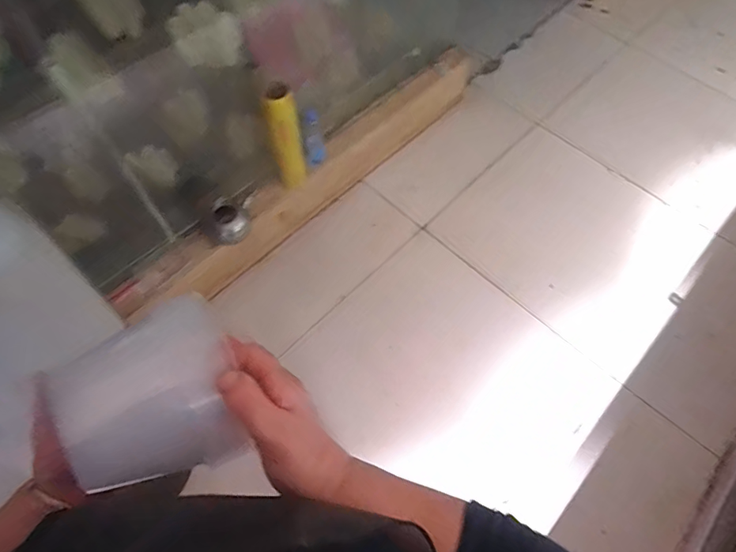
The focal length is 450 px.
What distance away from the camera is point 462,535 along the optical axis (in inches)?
12.41

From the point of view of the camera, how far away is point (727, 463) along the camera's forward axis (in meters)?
1.298

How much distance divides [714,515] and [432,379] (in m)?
0.840

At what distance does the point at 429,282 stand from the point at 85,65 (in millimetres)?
1160

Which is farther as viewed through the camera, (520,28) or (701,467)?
(520,28)

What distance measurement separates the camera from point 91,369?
0.333 meters

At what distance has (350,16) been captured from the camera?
1.484m

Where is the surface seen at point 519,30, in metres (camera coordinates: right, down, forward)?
(0.744, -1.203, 2.209)

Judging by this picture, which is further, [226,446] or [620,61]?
[620,61]

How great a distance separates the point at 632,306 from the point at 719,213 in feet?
1.926

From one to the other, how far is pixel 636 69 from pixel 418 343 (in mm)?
1703

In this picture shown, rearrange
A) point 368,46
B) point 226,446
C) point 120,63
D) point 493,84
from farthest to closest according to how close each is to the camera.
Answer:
point 493,84
point 368,46
point 120,63
point 226,446

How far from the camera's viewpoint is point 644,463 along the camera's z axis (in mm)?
1335

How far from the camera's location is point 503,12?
2.221m

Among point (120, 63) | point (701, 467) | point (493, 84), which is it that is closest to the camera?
point (120, 63)

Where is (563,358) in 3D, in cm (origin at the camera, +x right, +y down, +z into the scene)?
(65.0, 27.7, 148.2)

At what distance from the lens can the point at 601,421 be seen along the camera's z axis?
54.48 inches

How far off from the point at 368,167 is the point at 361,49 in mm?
413

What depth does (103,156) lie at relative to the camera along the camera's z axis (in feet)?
3.667

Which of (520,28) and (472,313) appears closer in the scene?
(472,313)

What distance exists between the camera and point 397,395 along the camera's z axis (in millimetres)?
1511

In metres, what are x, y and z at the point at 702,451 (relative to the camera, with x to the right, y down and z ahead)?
(1.024, 0.539, 1.362)

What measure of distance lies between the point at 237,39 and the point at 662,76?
1.957 meters
